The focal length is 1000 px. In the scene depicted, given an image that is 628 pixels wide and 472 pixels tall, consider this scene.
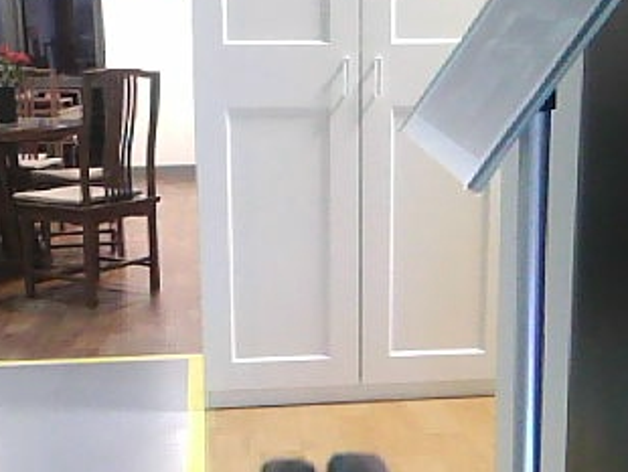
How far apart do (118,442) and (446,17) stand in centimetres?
135.6

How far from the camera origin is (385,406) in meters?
2.604

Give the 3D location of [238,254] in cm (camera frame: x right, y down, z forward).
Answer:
(-19.8, 5.1, 257.3)

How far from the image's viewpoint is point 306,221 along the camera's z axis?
2.576 metres

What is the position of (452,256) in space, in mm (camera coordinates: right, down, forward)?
(367, 57, 2631)

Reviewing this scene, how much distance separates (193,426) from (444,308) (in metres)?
0.732

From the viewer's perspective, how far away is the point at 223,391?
8.553 feet

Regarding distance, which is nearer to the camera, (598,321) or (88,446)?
(598,321)

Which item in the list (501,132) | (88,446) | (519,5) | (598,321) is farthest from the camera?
(88,446)

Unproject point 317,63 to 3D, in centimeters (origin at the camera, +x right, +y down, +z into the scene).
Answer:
(0.7, -42.7, 250.8)

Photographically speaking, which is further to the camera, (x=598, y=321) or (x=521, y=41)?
(x=598, y=321)

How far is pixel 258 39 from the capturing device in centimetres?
248.5

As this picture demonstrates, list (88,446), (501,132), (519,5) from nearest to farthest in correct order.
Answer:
(501,132) < (519,5) < (88,446)

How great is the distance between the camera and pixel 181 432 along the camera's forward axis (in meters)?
2.529

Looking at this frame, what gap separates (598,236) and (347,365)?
161.7cm

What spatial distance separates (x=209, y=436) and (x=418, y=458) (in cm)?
53.8

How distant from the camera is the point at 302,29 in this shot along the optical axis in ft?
8.171

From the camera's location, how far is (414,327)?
263.8cm

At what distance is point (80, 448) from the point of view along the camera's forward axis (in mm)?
2481

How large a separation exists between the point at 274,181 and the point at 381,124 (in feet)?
1.016

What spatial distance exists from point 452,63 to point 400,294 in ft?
5.745

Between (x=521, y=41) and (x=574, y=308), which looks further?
(x=574, y=308)

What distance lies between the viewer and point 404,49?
8.275ft
